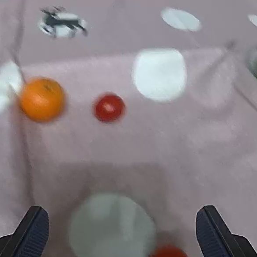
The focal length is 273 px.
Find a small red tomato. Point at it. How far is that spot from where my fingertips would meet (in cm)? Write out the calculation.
Where the fingertips would meet: at (123, 209), depth ≈ 13.1 cm
Small red tomato: at (109, 107), depth ≈ 26.0 cm
Ahead = object depth - fingertip depth = 26.0 - 13.1 = 12.9 cm
Right of the fingertips ≈ -1.4 cm
Down from the fingertips ≈ -6.5 cm
Total distance = sqrt(ahead^2 + right^2 + down^2) = sqrt(12.9^2 + (-1.4)^2 + (-6.5)^2) = 14.5 cm
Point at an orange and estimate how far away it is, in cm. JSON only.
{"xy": [41, 98], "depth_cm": 23.8}
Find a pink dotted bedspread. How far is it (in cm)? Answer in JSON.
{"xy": [126, 146], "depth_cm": 25.8}
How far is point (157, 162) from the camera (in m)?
0.251
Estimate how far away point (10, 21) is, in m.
0.357
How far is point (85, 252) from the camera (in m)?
0.190
